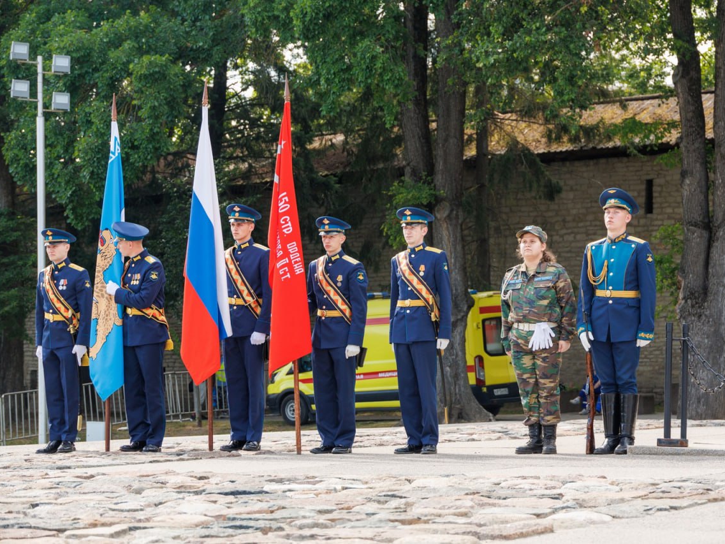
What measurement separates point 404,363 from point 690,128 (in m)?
9.74

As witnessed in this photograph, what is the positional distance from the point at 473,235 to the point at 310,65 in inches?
279

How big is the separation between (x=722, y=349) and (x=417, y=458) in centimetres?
940

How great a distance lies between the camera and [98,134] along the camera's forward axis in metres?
20.9

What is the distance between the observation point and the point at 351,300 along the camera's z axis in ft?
31.2

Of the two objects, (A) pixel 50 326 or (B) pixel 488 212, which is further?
(B) pixel 488 212

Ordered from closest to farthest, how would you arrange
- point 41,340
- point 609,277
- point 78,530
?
point 78,530
point 609,277
point 41,340

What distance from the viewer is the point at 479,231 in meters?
24.5

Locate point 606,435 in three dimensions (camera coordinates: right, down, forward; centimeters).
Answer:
(187, 126, 912)

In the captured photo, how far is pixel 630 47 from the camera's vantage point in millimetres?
17841

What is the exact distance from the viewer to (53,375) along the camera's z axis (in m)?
10.5

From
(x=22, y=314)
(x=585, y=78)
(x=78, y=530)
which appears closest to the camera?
(x=78, y=530)

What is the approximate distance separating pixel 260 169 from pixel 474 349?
8.09 metres

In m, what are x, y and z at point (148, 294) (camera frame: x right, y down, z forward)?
(-1.78, 0.18, 9.86)

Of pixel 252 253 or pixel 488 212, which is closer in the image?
pixel 252 253

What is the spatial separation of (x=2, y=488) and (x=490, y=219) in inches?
724

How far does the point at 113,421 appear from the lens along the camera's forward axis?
67.3 ft

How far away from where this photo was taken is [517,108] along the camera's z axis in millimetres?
21951

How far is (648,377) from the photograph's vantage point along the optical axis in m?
25.4

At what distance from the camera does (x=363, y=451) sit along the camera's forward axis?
32.0 feet

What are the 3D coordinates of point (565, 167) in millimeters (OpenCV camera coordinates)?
(4501, -2314, 26325)

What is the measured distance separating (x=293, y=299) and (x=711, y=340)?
929cm

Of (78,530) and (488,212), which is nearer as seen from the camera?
(78,530)
